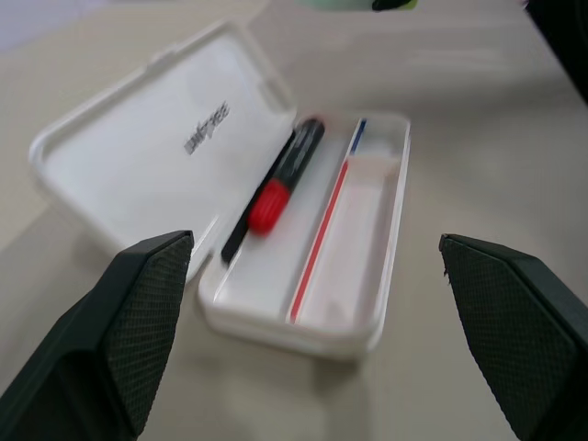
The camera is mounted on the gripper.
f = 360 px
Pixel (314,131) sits 27.2 cm from the camera.
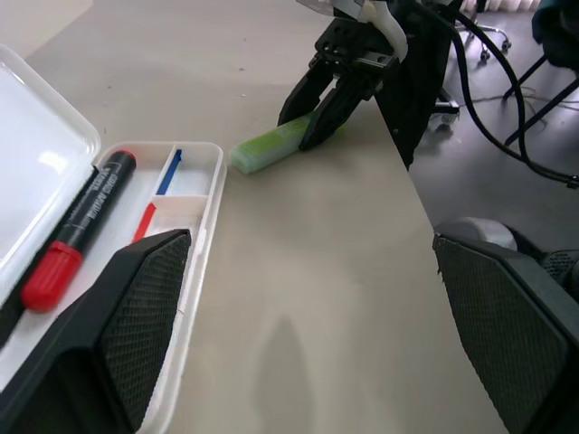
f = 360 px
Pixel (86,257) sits 20.2 cm from the camera.
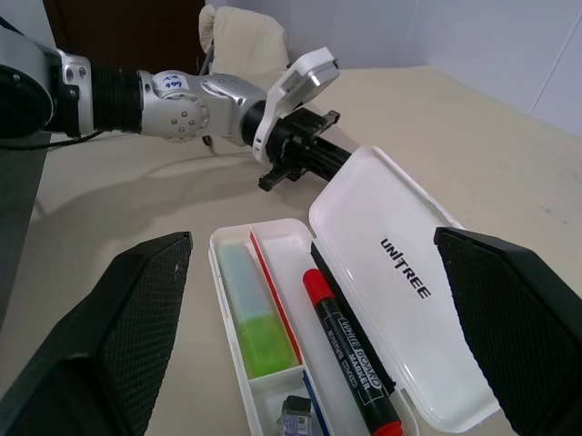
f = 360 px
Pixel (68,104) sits 27.5 cm from the camera.
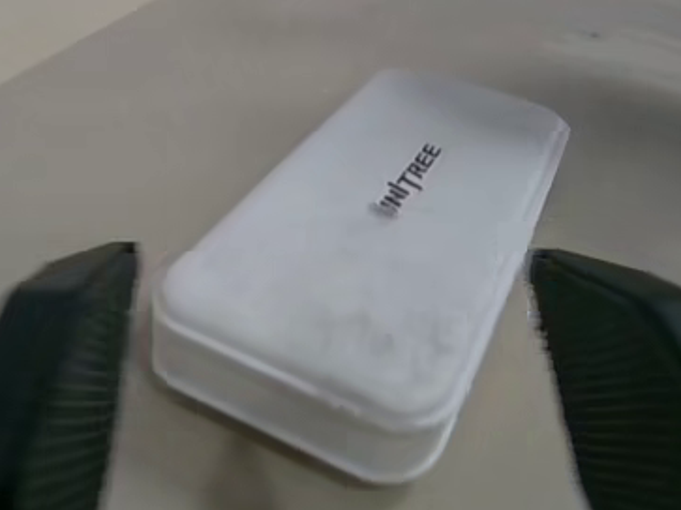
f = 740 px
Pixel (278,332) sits 16.5 cm from the camera.
